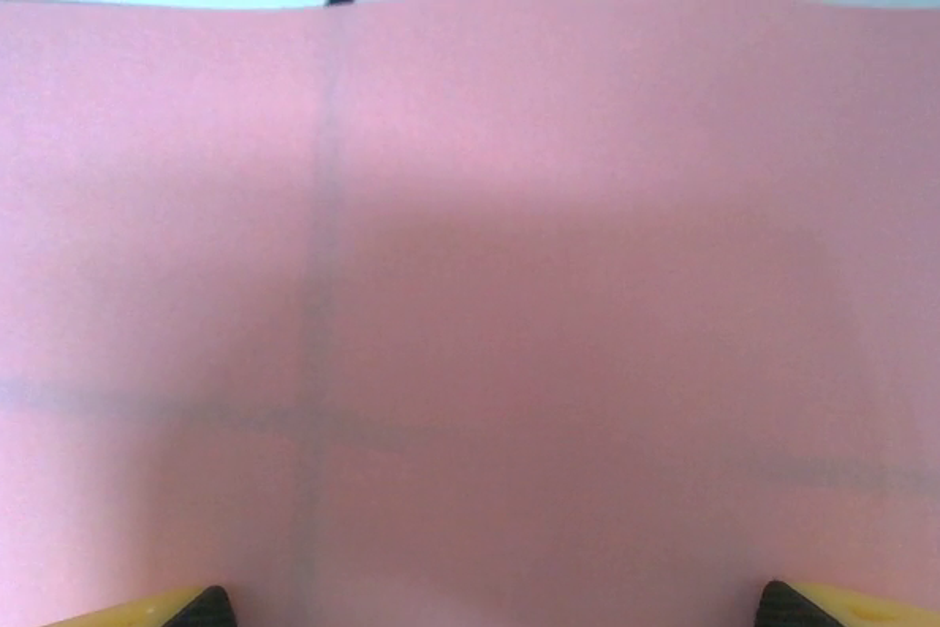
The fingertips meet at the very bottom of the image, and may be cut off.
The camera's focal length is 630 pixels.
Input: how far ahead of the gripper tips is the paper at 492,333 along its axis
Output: roughly 1.5 centimeters
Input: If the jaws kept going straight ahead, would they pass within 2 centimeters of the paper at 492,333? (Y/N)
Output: N
